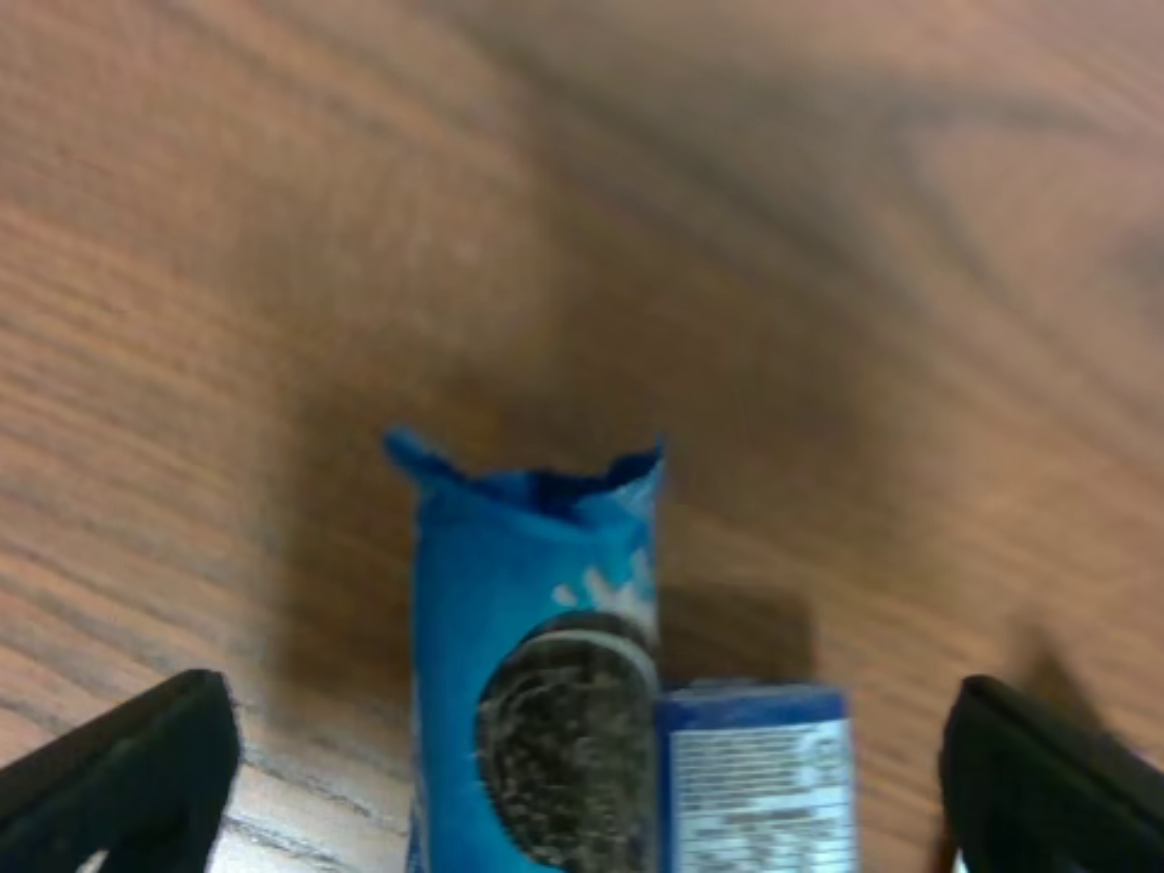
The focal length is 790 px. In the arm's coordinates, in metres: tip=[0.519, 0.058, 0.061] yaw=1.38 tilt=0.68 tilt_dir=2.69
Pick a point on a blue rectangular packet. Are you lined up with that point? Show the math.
Blue rectangular packet: at (537, 597)
Going straight down, the gripper lands at: (540, 690)
Error right in the image ≈ -0.001 m
Error up in the image ≈ 0.014 m
Image right, in the arm's axes = (cos(yaw), sin(yaw)) = (cos(1.38), sin(1.38)) = (0.190, 0.982)
Image up, in the arm's axes = (-sin(yaw), cos(yaw)) = (-0.982, 0.190)
Move = error right × image right + error up × image up = -0.001 × (0.190, 0.982) + 0.014 × (-0.982, 0.190) = (-0.014, 0.002) m
Goal = tip + move = (0.519, 0.058) + (-0.014, 0.002) = (0.505, 0.060) m
Distance to move = √((-0.014)² + 0.002²) = 0.014 m
Lined up (within 0.02 m)? 0.014 < 0.02, so yes
